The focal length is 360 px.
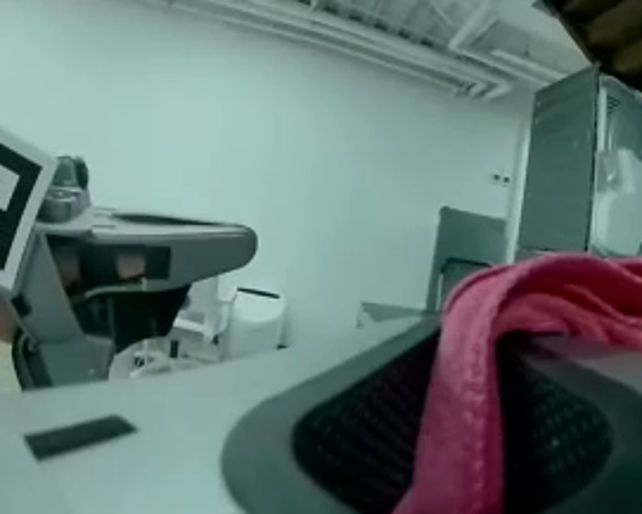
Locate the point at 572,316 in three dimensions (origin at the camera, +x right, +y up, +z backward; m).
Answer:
(0.071, -0.022, -0.091)

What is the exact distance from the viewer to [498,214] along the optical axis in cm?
296.1

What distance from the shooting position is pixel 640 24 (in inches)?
44.09

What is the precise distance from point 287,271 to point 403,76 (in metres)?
1.865

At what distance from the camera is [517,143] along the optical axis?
2903 millimetres

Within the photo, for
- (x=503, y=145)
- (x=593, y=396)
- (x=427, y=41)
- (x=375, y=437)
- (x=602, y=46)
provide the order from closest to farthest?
(x=593, y=396) < (x=375, y=437) < (x=602, y=46) < (x=427, y=41) < (x=503, y=145)

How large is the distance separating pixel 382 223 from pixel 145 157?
6.243 ft

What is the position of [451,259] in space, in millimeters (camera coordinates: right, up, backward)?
(1021, -50, -2810)

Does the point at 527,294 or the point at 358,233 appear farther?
the point at 358,233

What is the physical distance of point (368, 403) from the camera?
8.4 cm

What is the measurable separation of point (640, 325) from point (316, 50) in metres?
3.128

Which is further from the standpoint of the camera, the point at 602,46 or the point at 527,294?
the point at 602,46

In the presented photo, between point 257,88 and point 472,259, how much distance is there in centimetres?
222.5

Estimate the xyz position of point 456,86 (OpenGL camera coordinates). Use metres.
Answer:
(1.116, 1.482, -2.741)

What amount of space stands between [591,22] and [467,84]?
1.328 m

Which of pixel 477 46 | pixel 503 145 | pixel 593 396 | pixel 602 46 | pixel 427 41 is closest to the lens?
pixel 593 396

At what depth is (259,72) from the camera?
8.926ft

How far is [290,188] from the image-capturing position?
2845 millimetres

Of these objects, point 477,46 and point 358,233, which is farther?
point 358,233

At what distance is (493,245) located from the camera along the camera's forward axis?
282.2cm

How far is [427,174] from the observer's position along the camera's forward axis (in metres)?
2.888

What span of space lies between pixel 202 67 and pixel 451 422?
10.375ft

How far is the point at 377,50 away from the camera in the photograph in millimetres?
2515
